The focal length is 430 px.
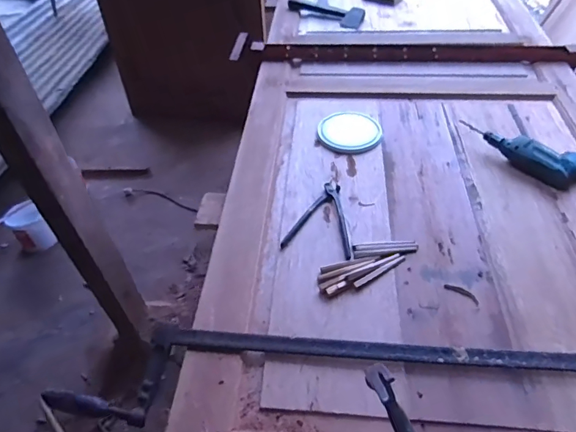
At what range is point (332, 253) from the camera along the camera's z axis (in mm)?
889

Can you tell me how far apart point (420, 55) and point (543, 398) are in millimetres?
1094

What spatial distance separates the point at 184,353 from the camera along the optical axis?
74.2cm

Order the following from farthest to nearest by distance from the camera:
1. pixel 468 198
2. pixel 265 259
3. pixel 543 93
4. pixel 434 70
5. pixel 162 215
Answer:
pixel 162 215
pixel 434 70
pixel 543 93
pixel 468 198
pixel 265 259

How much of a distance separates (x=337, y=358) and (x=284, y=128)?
67.6 cm

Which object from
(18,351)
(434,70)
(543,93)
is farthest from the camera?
(18,351)

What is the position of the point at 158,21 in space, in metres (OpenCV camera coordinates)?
(-0.719, -1.081, 2.380)

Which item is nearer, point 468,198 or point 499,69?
point 468,198

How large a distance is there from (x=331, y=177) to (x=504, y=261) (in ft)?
1.369

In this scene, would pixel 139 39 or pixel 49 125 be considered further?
pixel 139 39

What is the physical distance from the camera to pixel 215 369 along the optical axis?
2.392 ft

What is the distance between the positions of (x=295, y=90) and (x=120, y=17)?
1583 mm

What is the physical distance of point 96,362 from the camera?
5.406ft

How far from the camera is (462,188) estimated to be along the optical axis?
1.005 m

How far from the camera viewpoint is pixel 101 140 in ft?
8.611

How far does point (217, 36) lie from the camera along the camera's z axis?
2.358 meters

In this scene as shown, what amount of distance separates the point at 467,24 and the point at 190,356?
1.570m

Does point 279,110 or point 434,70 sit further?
point 434,70

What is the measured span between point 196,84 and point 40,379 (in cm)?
165.3

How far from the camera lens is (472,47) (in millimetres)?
1392

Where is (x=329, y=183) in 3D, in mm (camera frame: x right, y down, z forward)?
(99, -79, 1021)

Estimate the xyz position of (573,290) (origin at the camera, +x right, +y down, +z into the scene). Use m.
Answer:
(0.541, 0.141, 0.816)

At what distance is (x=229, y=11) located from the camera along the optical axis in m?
2.291
